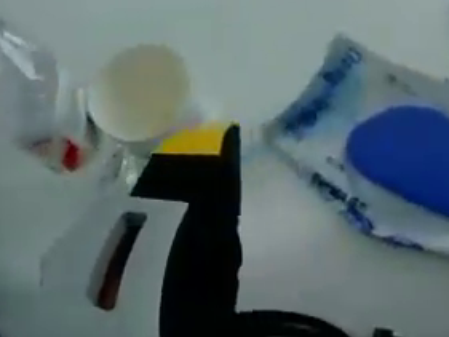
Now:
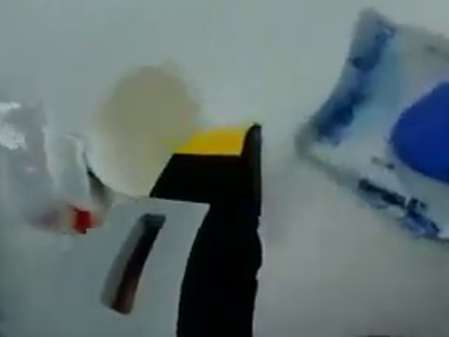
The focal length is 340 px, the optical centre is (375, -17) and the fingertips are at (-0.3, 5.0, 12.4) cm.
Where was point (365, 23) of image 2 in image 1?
[338, 43]
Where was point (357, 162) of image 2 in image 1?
[314, 158]
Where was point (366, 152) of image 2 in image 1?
[323, 152]
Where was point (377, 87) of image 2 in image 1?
[340, 100]
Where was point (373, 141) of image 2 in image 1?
[330, 144]
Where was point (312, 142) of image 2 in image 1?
[278, 135]
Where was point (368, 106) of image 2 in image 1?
[330, 114]
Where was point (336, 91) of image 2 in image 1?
[303, 96]
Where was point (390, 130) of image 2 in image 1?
[346, 137]
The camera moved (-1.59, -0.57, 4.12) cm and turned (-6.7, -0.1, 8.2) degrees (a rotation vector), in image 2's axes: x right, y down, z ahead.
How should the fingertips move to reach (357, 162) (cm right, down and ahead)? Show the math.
Match in image 1: (314, 158)
Lens distortion: too large to triangulate
Estimated depth ≈ 18.1 cm
Right of the camera ≈ -1.1 cm
Down from the camera ≈ 10.6 cm
Offset = (right, down, depth) - fingertips = (-1.1, 10.6, 18.1) - (-0.3, 5.0, 12.4) = (-0.8, 5.6, 5.7) cm
If I closed now, would that point be between the fingertips? no
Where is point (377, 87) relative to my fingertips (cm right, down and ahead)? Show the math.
Match in image 1: (340, 100)
Lens distortion: too large to triangulate
Estimated depth ≈ 21.0 cm
Right of the camera ≈ 0.2 cm
Down from the camera ≈ 6.6 cm
Offset = (right, down, depth) - fingertips = (0.2, 6.6, 21.0) - (-0.3, 5.0, 12.4) = (0.5, 1.6, 8.6) cm
If I closed now, would that point be between the fingertips? no
